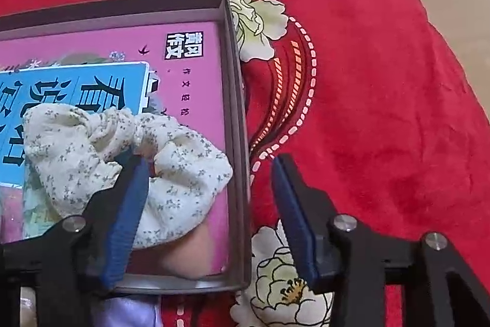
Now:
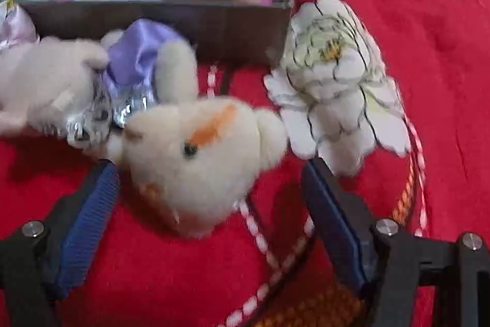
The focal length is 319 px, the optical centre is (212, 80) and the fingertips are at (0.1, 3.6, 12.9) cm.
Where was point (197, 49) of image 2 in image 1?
[161, 300]
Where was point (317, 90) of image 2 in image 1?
out of view
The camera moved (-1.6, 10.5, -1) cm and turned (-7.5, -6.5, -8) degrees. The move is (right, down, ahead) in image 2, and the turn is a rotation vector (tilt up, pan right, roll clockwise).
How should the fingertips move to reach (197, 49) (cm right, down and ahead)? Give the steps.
In image 1: (161, 300)
Lens distortion: too large to triangulate
Depth by eye ~ 15.8 cm
Right of the camera = (x - centre x) * depth / focal length = (197 - 212) * 15.8 / 319 = -0.7 cm
Down from the camera = (y - centre y) * depth / focal length = (49 - 80) * 15.8 / 319 = -1.5 cm
From the fingertips = (right, down, depth) - fingertips = (-0.7, -1.5, 15.8) - (0.1, 3.6, 12.9) = (-0.8, -5.1, 2.9) cm
Between the fingers? no
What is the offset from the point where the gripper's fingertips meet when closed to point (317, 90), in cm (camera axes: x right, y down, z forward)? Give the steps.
In image 1: out of view, so can't triangulate
Depth by eye ~ 13.9 cm
Right of the camera ~ 4.8 cm
Down from the camera ~ 0.5 cm
From the fingertips = (right, down, depth) - fingertips = (4.8, 0.5, 13.9) - (0.1, 3.6, 12.9) = (4.7, -3.1, 1.0) cm
Between the fingers? no
